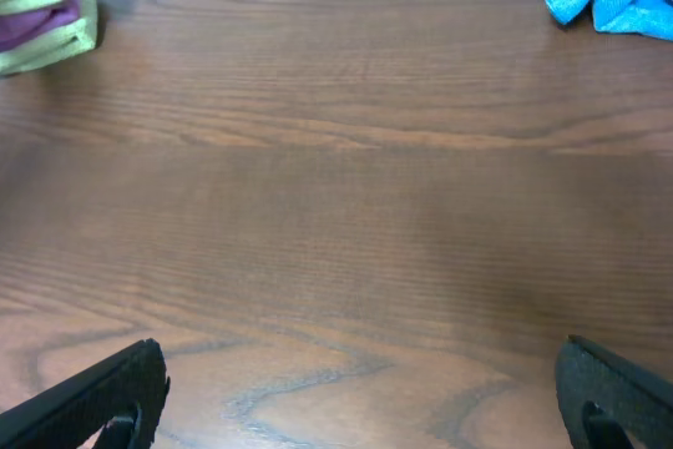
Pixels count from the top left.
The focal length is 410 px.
Question: For the fingertips to meet the cloth at (651, 18), what sideways, vertical and forward/back shift is required, in cm?
Answer: Move 25.8cm right, 8.9cm up and 32.2cm forward.

